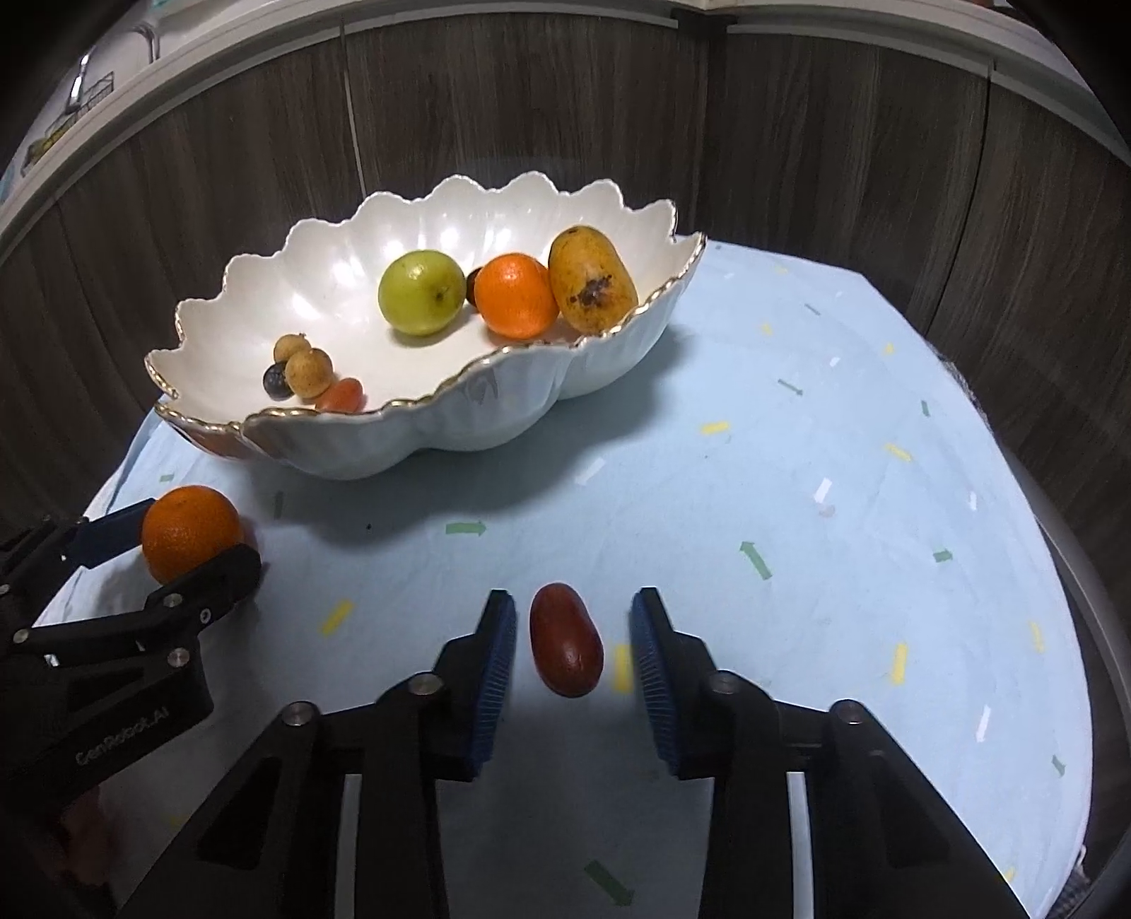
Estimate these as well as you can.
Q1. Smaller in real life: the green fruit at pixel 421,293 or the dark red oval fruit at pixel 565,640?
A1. dark red oval fruit

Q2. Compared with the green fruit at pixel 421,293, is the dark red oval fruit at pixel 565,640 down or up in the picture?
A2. down

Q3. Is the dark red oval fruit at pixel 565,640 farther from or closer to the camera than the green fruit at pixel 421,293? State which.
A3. closer

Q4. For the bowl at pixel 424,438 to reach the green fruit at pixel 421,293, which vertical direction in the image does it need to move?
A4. up

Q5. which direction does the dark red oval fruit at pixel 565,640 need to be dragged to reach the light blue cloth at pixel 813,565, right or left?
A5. right

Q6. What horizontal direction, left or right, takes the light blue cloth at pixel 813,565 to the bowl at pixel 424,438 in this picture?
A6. left

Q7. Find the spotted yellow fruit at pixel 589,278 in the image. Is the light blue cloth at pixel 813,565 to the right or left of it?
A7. right

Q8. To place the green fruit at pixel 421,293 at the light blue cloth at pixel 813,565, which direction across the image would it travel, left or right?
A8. right

